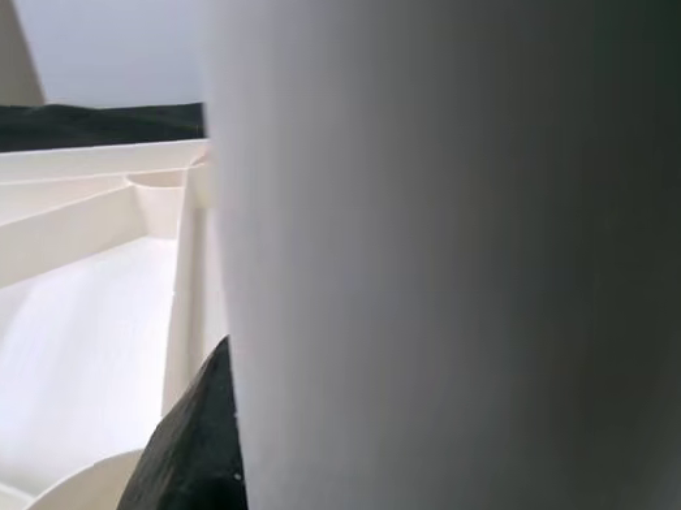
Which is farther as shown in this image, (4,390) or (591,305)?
(4,390)

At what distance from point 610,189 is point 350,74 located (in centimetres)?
2.6

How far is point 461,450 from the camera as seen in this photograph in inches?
2.37

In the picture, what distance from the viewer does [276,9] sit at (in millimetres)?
65

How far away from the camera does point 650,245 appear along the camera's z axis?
0.168 feet

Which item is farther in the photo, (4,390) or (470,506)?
(4,390)

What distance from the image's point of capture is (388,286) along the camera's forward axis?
0.06 meters

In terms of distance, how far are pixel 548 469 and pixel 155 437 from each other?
52mm

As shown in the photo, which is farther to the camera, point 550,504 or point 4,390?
point 4,390

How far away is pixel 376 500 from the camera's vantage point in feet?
0.21

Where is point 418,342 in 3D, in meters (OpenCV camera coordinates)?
(0.008, 0.009, 0.056)

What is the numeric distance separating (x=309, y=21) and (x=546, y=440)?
5.1 centimetres

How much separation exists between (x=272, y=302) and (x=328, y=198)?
0.02 m

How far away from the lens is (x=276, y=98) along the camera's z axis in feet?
0.21

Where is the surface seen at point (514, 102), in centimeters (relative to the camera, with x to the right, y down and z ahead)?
(1.6, -1.4, 4.7)

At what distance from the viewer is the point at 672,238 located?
51mm

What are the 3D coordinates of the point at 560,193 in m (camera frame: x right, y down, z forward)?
(0.021, -0.006, 0.049)

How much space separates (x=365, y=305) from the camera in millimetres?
57

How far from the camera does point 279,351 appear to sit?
6.5cm
